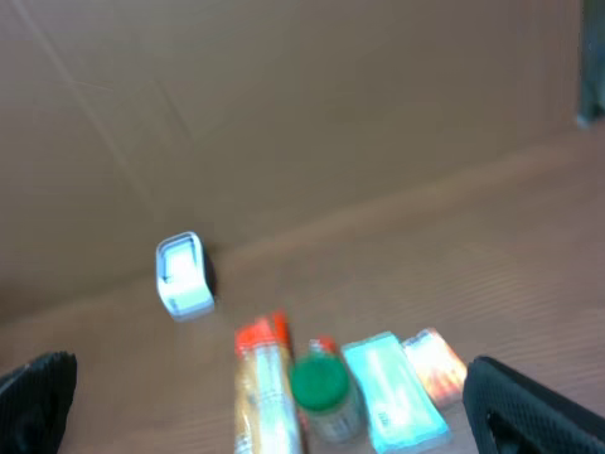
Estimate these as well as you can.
[request] If you want to line up with the red packet located at x=441, y=371, is it a left or a right move?
[reply] Right
[request] If you want to line up with the green-lidded jar located at x=323, y=385, is it a left or a right move?
[reply] Right
[request] If you want to line up with the teal packet located at x=407, y=423, is it a left or a right move?
[reply] Right
[request] How far ahead of the fingertips, along the gripper's axis, is the green-lidded jar located at x=323, y=385 (centimeters)?
[reply] ~25.2 centimeters
[request] In gripper-forward terms, how far away is the red packet located at x=441, y=371 from the tips (centimeters)?
[reply] ~27.5 centimeters
[request] The teal packet located at x=407, y=423: how far in front of the fingers, along the direction the hand points (centimeters)?
[reply] ~23.6 centimeters
[request] As seen by the hand camera, should the hand move up or down to line up on the green-lidded jar located at x=323, y=385?
[reply] Down
